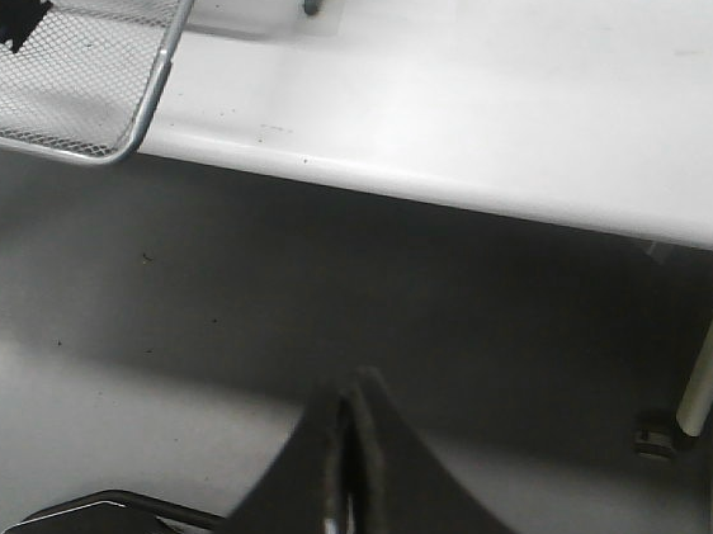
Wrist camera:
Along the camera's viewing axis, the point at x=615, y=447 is 101.9 centimetres out.
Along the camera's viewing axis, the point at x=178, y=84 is 40.3 centimetres out.
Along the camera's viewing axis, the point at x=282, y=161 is 38.5 centimetres out.
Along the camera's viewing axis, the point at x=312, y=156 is 38.3 centimetres out.
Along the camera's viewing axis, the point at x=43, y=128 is 39.6 centimetres out.
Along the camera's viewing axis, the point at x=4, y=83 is 40.8 centimetres out.
